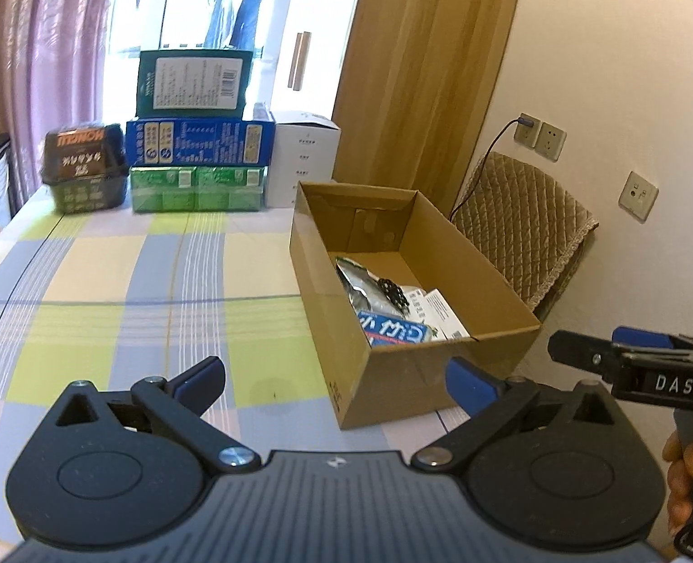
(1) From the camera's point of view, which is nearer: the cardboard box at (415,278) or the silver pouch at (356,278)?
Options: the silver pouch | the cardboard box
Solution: the silver pouch
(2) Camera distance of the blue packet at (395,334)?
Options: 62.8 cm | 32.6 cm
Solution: 32.6 cm
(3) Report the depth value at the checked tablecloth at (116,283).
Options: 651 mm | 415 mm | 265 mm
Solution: 415 mm
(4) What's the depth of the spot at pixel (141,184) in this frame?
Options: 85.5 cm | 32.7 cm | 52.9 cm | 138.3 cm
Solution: 52.9 cm
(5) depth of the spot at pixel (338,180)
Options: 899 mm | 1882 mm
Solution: 899 mm
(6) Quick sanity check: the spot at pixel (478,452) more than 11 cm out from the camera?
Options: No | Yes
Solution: No
